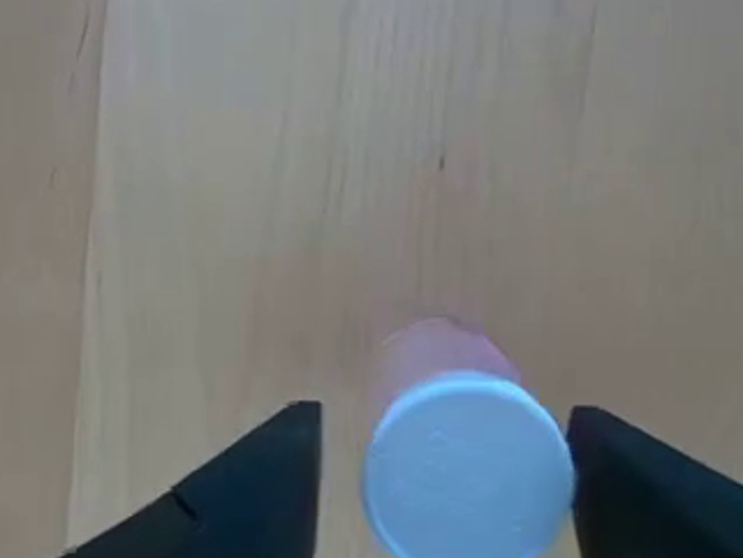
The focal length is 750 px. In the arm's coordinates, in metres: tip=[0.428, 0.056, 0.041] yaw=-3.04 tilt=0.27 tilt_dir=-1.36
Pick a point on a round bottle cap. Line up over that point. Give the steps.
Round bottle cap: pixel (468, 475)
Going straight down, the gripper lands at: (448, 441)
Offset right in the image: about 0.001 m
Offset up in the image: about 0.000 m
Image right, in the arm's axes = (cos(yaw), sin(yaw)) = (cos(-3.04), sin(-3.04)) = (-0.995, -0.101)
Image up, in the arm's axes = (-sin(yaw), cos(yaw)) = (0.101, -0.995)
Move = offset right * image right + offset up * image up = 0.001 * (-0.995, -0.101) + 0.000 * (0.101, -0.995) = (-0.001, 0.000) m
New position = tip + move = (0.428, 0.056) + (-0.001, 0.000) = (0.427, 0.056) m
Length of the move = sqrt((-0.001)^2 + 0.000^2) = 0.001 m
Lined up already (within 0.02 m)? 0.001 < 0.02, so yes
